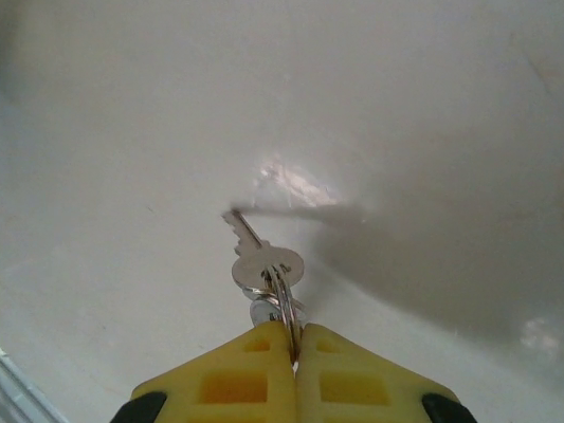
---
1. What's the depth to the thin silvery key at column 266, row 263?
Looks like 10.8 centimetres.
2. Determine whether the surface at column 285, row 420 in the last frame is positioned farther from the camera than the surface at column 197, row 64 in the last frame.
No.
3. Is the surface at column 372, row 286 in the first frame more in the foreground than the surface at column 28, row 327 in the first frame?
Yes.
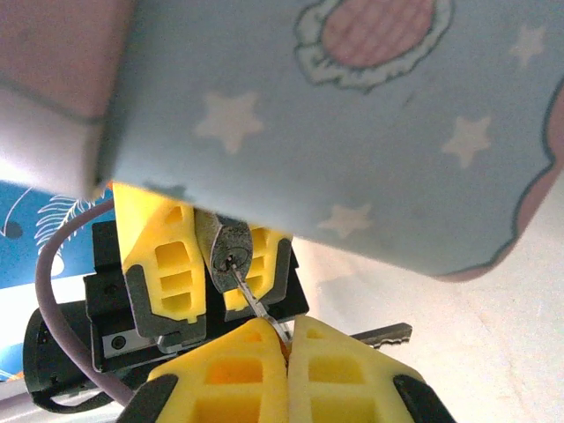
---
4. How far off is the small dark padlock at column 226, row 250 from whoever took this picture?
Its depth is about 11.2 centimetres.
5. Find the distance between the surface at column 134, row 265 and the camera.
It's 11.4 centimetres away.
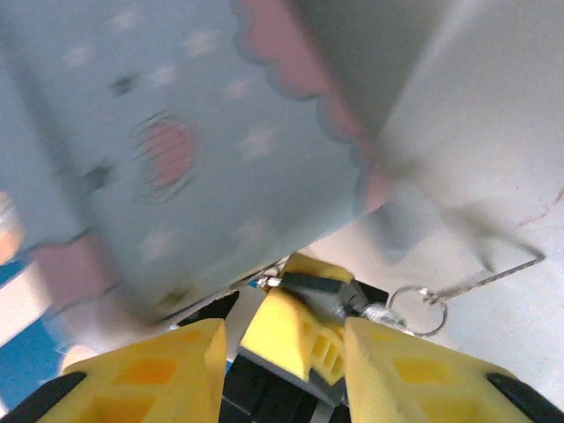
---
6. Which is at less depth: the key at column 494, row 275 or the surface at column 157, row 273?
Should be the surface at column 157, row 273.
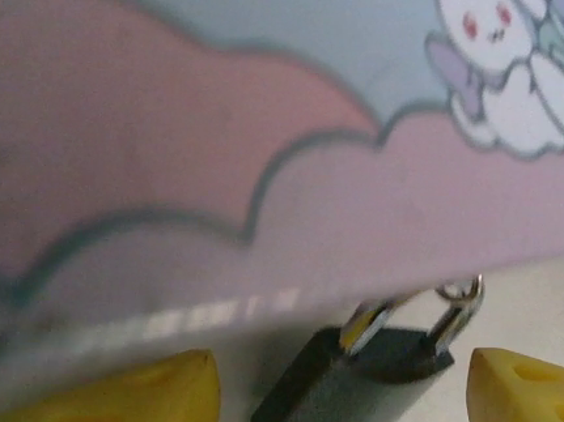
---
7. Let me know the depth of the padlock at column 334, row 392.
I'd estimate 9.5 centimetres.
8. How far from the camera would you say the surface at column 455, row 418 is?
13.7 centimetres or so.
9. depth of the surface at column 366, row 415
Looks like 10.1 centimetres.
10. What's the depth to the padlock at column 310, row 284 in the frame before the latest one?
Roughly 14.1 centimetres from the viewpoint.
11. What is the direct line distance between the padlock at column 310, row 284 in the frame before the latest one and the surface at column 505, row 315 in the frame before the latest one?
The distance is about 9.8 centimetres.
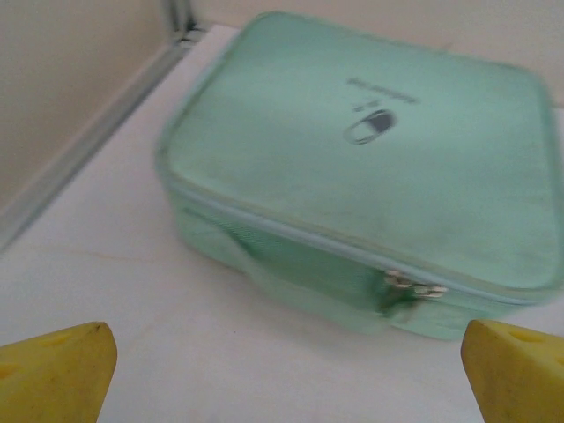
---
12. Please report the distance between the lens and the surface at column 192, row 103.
23.8 centimetres or so.
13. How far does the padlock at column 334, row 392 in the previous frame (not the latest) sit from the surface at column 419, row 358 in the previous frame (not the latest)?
Straight line: 1.8 centimetres.
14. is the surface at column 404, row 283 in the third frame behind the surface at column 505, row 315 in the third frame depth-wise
Yes.
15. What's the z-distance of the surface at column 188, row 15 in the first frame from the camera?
11.1 centimetres from the camera.
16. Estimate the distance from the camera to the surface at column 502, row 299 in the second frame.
That's 12.3 centimetres.
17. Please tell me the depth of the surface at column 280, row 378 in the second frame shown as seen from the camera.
6.3 centimetres, roughly.
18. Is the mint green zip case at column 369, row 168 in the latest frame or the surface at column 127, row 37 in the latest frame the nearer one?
I'd say the mint green zip case at column 369, row 168 in the latest frame.
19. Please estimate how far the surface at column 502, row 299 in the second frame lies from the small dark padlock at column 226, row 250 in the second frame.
About 10.0 centimetres apart.
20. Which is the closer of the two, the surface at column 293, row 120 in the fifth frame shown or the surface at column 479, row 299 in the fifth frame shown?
Should be the surface at column 479, row 299 in the fifth frame shown.
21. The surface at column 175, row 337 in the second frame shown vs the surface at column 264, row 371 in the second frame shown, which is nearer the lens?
Pretty sure it's the surface at column 264, row 371 in the second frame shown.
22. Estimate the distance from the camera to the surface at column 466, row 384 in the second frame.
Approximately 14.9 centimetres.
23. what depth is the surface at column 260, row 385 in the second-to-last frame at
11.2 centimetres from the camera.
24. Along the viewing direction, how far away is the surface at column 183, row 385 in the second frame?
Estimated at 6.1 centimetres.
